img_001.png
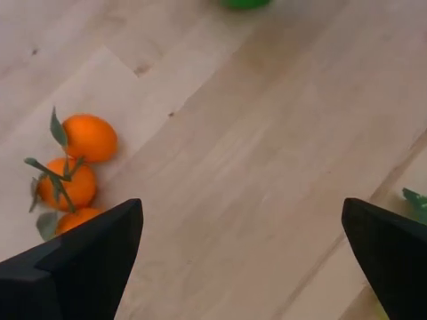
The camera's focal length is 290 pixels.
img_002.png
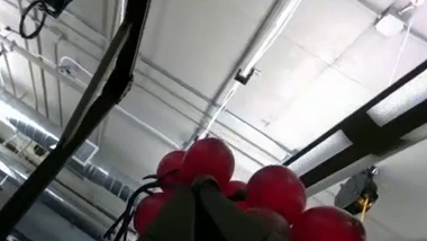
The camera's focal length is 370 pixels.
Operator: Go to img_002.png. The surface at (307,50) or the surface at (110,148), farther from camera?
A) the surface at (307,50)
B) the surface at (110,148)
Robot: B
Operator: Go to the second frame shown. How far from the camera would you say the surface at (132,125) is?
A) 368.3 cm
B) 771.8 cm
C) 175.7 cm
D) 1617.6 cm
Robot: A
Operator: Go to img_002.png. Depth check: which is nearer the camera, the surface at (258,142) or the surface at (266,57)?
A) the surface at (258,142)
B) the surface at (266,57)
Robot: B
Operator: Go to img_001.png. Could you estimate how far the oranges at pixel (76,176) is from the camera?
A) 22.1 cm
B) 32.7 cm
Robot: A
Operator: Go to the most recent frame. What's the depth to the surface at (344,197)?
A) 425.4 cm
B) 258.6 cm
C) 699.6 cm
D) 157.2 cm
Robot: B
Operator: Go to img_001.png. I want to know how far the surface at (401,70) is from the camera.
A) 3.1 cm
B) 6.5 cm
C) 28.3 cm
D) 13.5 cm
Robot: C
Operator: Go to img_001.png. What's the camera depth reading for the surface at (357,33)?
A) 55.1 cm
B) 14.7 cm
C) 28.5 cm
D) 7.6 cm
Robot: C
